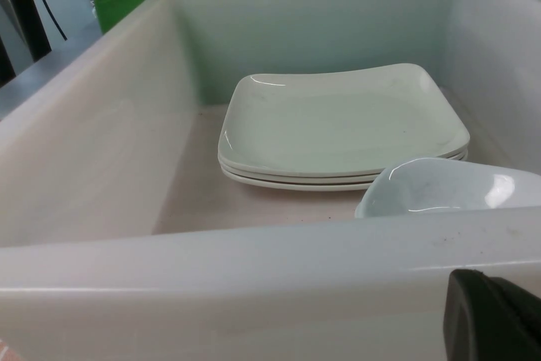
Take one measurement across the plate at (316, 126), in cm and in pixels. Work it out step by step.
Real span ≈ 23.5 cm
Opposite edges: (221, 131), (456, 114)
Apparent span = √((456 − 221)² + (131 − 114)²) = 236 px
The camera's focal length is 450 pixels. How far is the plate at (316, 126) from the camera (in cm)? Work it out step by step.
Depth = focal length × real span ÷ apparent span = 450 × 23.5 ÷ 236 = 44.8 cm
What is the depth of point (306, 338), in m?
0.155
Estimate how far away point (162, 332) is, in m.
0.153
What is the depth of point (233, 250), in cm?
14.8
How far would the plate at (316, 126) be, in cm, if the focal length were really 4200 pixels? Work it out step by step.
Depth = focal length × real span ÷ apparent span = 4200 × 23.5 ÷ 236 = 418.2 cm
